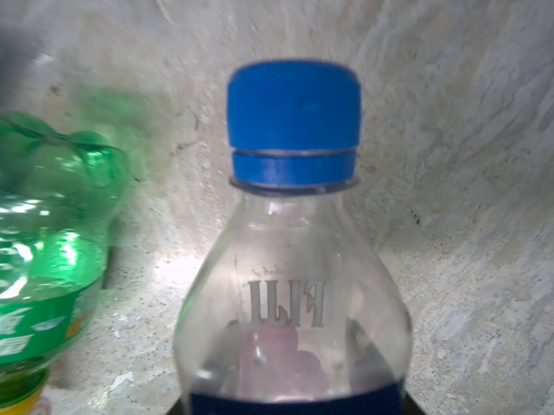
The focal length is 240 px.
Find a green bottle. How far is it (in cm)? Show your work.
Pixel: (40, 184)
Endpoints: (37, 119), (37, 367)
Apparent size = 367 − 119 = 248 px
Real size ≈ 11.5 cm
Distance from the camera = focal length × real size / apparent size = 240 × 11.5 / 248 = 11.1 cm
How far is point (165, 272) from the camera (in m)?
0.157
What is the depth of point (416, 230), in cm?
14.6
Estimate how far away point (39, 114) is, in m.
0.145
